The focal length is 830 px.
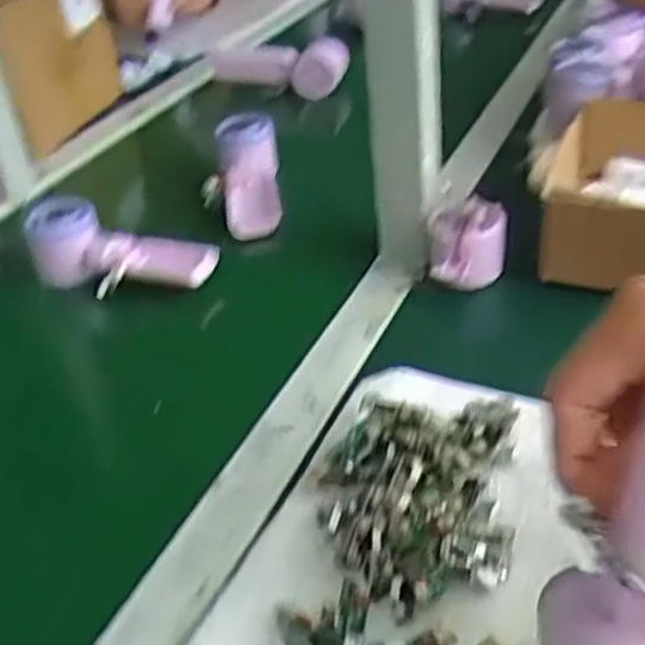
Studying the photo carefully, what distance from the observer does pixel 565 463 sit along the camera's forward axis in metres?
0.304

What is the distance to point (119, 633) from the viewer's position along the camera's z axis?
402mm

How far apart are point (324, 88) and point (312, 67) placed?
0.037 m

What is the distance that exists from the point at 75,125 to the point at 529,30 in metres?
0.659

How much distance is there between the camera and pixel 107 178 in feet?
3.481

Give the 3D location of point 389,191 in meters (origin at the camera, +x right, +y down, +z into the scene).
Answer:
(0.053, -0.104, 0.662)

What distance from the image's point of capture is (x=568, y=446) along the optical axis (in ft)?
0.999

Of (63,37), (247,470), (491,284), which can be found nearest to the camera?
(247,470)

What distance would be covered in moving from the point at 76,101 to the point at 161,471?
457mm

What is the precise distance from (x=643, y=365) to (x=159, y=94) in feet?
2.773

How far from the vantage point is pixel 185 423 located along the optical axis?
82.8cm

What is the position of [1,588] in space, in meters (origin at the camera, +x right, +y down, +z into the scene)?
(-0.312, 0.259, 0.807)

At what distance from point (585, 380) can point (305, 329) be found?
1.507 feet

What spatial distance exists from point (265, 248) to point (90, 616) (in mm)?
407

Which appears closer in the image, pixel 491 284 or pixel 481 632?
pixel 481 632

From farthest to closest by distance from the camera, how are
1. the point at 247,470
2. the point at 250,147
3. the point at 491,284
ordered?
the point at 250,147 → the point at 491,284 → the point at 247,470

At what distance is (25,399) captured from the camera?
829mm

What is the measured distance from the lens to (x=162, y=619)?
1.351 ft

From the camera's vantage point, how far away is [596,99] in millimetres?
726

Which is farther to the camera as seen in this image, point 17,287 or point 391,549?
point 17,287

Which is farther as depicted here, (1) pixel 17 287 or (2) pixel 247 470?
(1) pixel 17 287

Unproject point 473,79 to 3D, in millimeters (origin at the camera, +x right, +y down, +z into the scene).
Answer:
(221, -354, 1211)

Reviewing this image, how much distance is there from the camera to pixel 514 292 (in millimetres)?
634
